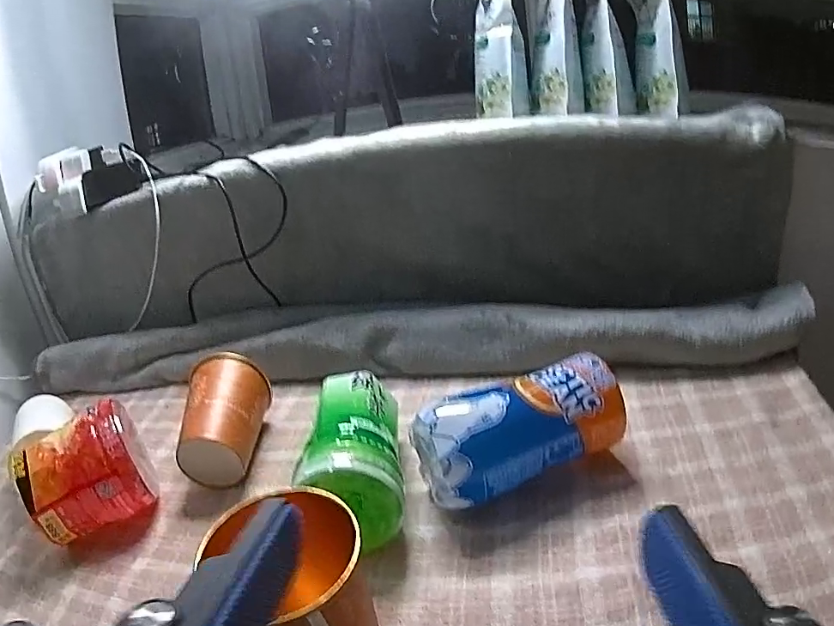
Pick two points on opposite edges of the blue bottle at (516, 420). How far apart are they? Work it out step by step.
Physical span ≈ 6.3 cm
Edges: (500, 380), (539, 476)
Apparent span = √((539 − 500)² + (476 − 380)²) = 104 px
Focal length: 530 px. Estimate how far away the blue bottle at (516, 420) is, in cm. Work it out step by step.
Distance = focal length × physical span ÷ apparent span = 530 × 6.3 ÷ 104 = 32.1 cm
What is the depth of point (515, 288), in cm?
47.2
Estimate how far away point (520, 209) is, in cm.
43.5
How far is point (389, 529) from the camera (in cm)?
28.7
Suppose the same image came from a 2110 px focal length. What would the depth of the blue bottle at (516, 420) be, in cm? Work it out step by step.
Distance = focal length × physical span ÷ apparent span = 2110 × 6.3 ÷ 104 = 127.8 cm
